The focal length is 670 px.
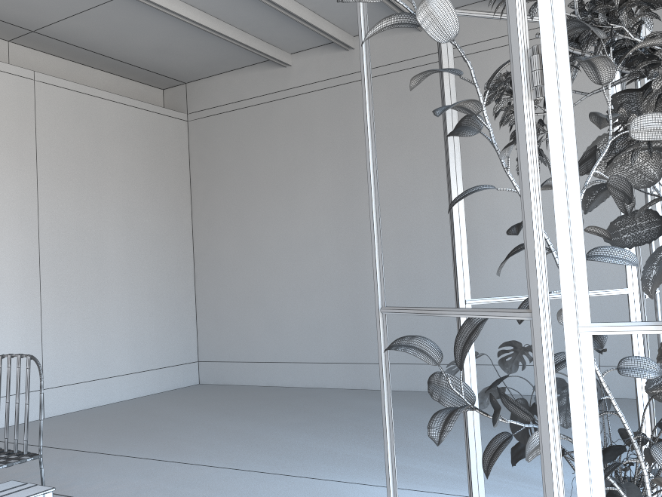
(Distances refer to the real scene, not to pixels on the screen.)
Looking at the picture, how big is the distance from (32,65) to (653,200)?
7670mm

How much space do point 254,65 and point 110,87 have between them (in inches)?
77.9

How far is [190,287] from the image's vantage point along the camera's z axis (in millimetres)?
9393

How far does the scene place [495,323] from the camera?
24.0 feet

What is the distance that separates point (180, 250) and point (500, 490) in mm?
6309

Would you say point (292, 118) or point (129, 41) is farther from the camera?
point (292, 118)

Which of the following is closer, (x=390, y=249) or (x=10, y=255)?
(x=10, y=255)

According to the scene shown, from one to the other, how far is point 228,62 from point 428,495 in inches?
261

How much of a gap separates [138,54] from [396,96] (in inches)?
131

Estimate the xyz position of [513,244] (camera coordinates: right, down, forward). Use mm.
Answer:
(1960, -41, 7227)

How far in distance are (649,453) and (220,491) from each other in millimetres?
2854

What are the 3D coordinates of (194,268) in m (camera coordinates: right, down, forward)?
(-1.94, 0.29, 9.49)

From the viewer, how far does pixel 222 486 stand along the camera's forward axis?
4.33m

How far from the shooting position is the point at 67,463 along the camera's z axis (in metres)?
5.14

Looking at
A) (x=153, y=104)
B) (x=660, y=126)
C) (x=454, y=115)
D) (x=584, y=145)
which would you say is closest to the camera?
(x=660, y=126)

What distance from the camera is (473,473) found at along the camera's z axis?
242 centimetres

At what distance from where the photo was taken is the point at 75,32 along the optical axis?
298 inches

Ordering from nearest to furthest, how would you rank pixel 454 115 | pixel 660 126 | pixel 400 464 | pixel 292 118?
pixel 660 126, pixel 454 115, pixel 400 464, pixel 292 118

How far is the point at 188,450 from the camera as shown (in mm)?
5371

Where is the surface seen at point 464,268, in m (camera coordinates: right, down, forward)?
(0.49, 0.07, 2.47)

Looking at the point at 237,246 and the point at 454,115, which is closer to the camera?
the point at 454,115

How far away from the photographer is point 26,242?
720 centimetres

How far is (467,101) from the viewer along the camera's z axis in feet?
4.96
